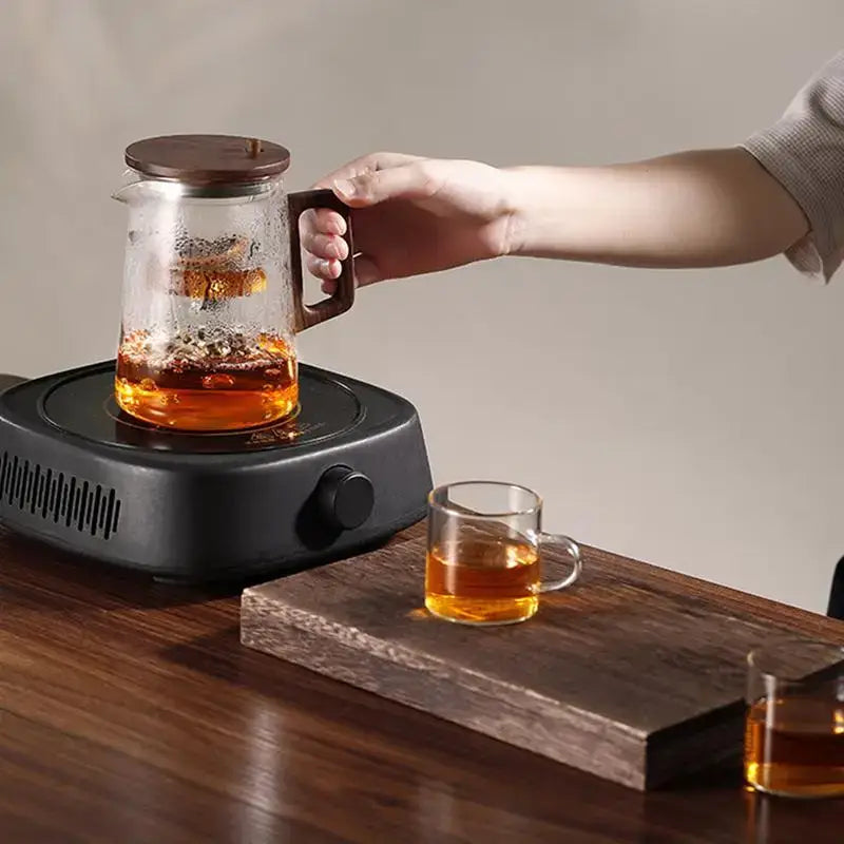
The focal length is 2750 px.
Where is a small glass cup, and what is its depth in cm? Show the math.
Location: (488, 553)
Endpoints: (477, 481), (500, 624)
Apparent size = √((500 - 477)² + (624 - 481)²) = 145 px
Real size ≈ 6.8 cm
Depth = focal length × real size / apparent size = 2750 × 6.8 / 145 = 129.0 cm
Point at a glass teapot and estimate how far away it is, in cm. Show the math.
Location: (215, 283)
Endpoints: (211, 428), (217, 135)
Apparent size = √((217 - 211)² + (428 - 135)²) = 293 px
Real size ≈ 15.1 cm
Depth = focal length × real size / apparent size = 2750 × 15.1 / 293 = 141.7 cm
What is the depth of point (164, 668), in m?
1.31
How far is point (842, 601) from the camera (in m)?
1.72
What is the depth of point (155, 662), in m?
1.31
